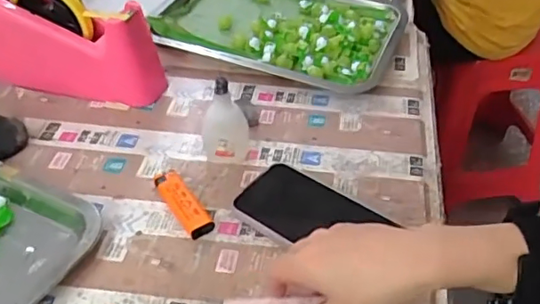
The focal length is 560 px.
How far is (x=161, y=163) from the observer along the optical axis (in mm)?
567

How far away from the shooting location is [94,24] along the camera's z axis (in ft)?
2.054

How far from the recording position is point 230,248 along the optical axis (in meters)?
0.490

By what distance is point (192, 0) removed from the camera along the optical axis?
31.26 inches

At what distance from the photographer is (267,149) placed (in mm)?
585

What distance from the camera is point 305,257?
383 millimetres

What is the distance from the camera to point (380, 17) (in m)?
0.768

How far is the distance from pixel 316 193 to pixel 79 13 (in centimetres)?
32.6

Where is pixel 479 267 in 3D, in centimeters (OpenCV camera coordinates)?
(13.2, 7.3, 34.5)

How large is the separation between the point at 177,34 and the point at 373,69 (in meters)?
0.252

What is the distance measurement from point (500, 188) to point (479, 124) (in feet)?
1.115

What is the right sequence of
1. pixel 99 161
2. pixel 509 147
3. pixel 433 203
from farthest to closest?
pixel 509 147 → pixel 99 161 → pixel 433 203

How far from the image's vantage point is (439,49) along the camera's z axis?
121.6 centimetres

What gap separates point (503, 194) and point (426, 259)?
47.44 inches

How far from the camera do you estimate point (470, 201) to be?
4.716ft

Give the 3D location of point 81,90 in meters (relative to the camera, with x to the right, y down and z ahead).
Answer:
(-0.213, -0.071, 0.650)

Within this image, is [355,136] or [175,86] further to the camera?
[175,86]

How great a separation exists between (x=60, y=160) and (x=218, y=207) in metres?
0.177

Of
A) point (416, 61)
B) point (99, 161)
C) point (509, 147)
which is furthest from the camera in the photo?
point (509, 147)

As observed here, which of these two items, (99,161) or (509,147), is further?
(509,147)

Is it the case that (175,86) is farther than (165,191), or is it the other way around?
(175,86)

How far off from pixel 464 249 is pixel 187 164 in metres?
0.302

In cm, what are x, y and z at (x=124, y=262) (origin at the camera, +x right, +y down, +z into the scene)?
(-12.0, 9.2, 48.4)
